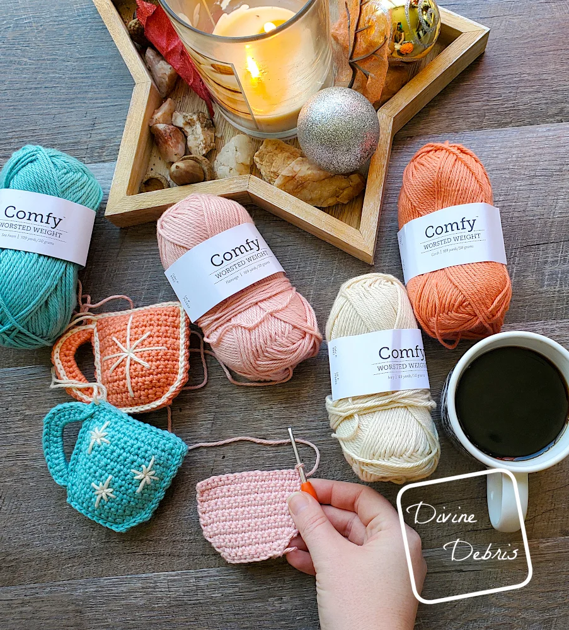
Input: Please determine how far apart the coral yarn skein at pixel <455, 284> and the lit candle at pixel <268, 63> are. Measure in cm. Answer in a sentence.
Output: The real-world distance between the coral yarn skein at pixel <455, 284> and the lit candle at pixel <268, 63> is approximately 17.5 cm.
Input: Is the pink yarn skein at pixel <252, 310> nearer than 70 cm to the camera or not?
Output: Yes
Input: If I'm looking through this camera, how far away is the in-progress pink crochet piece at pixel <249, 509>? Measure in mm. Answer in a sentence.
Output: Relative to the camera, the in-progress pink crochet piece at pixel <249, 509> sits at a depth of 463 mm.
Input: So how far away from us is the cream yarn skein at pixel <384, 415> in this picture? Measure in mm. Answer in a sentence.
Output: The camera sees the cream yarn skein at pixel <384, 415> at a depth of 424 mm.
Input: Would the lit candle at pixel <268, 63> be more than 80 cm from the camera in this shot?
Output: No
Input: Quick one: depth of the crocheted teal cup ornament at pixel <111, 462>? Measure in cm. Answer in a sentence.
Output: The crocheted teal cup ornament at pixel <111, 462> has a depth from the camera of 44.9 cm.
